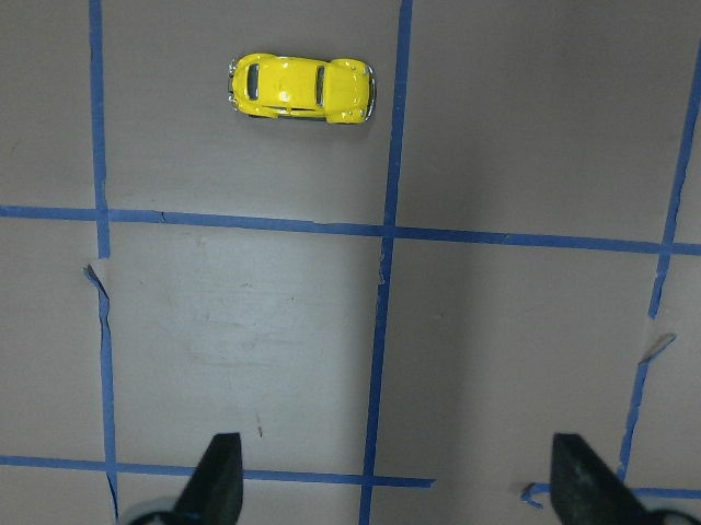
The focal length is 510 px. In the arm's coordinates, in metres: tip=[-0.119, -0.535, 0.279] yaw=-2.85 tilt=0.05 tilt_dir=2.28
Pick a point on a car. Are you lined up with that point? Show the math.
Car: at (271, 86)
Spot straight below the gripper: (363, 278)
Offset right in the picture ≈ -0.067 m
Offset up in the picture ≈ 0.155 m
Picture right, in the arm's axes = (cos(yaw), sin(yaw)) = (cos(-2.85), sin(-2.85)) = (-0.958, -0.287)
Picture up, in the arm's axes = (-sin(yaw), cos(yaw)) = (0.287, -0.958)
Move = offset right * picture right + offset up * picture up = -0.067 * (-0.958, -0.287) + 0.155 * (0.287, -0.958) = (0.109, -0.129) m
Goal = tip + move = (-0.119, -0.535) + (0.109, -0.129) = (-0.010, -0.664) m
Distance to move = sqrt(0.109^2 + (-0.129)^2) = 0.169 m
Lined up (within 0.02 m)? 0.169 >= 0.02, so no
